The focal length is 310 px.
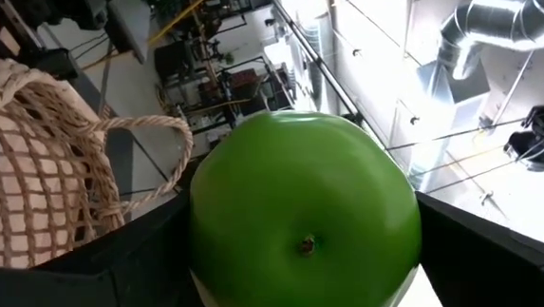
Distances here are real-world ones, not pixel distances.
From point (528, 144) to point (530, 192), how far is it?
555 mm

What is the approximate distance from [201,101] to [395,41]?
10.538 ft

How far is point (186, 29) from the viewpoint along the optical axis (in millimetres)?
5588

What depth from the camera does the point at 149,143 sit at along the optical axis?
366.9cm

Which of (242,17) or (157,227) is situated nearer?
(157,227)

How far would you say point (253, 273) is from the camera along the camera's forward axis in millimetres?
77

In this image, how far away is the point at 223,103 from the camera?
17.050ft

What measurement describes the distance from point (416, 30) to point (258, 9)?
3067 mm

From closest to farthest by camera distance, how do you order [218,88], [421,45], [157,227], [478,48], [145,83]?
[157,227]
[478,48]
[421,45]
[145,83]
[218,88]

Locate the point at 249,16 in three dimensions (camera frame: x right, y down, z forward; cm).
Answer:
(-40.6, -245.2, 550.8)

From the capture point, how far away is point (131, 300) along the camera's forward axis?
6.6cm

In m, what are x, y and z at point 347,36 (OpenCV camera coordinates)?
(1.200, -1.840, 4.818)

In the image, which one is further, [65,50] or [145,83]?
[145,83]

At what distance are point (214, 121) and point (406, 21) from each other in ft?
10.912

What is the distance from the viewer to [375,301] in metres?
0.077

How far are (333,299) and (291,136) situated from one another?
43 millimetres

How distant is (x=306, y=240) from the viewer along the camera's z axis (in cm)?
7.8

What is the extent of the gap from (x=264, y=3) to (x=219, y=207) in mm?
6088

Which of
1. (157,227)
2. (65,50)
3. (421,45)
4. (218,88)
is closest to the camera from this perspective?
(157,227)

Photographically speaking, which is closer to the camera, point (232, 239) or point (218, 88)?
point (232, 239)

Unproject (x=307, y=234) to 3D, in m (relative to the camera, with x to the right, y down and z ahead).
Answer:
(0.009, 0.020, 0.078)

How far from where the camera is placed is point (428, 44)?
3.254 metres

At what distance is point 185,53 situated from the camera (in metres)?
5.094
